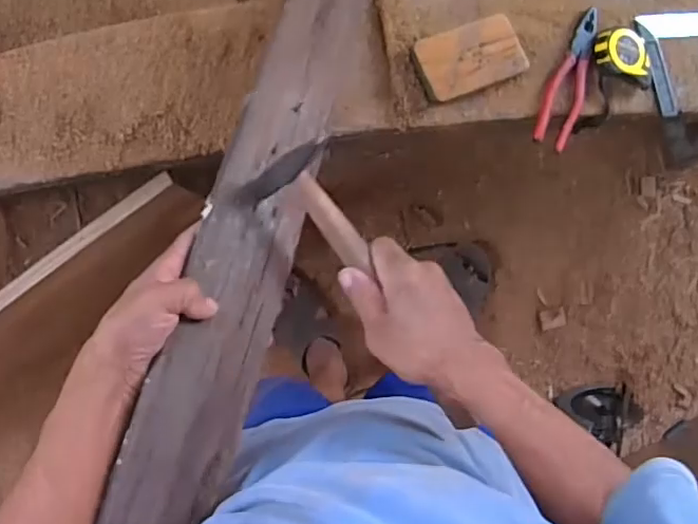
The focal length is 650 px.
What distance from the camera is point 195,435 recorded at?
1.567ft

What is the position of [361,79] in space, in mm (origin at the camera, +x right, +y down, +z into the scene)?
(20, -208, 732)

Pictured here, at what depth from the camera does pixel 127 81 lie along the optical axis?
689 mm

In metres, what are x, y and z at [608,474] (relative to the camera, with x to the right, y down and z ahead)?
(0.197, 0.150, 0.436)

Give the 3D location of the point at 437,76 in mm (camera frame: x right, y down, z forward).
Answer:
(103, -203, 699)

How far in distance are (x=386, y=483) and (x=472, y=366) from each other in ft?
0.38

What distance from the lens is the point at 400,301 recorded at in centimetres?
50.0

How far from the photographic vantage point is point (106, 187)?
1309 mm

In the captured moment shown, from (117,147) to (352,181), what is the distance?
2.350 ft

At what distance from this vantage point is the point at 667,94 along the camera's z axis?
754 millimetres

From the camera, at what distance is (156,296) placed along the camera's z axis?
0.47m

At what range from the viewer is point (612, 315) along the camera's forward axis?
4.573 ft

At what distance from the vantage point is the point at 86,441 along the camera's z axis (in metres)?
0.44

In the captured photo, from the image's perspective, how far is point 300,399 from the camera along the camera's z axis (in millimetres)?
864

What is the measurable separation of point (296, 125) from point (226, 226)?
0.13m
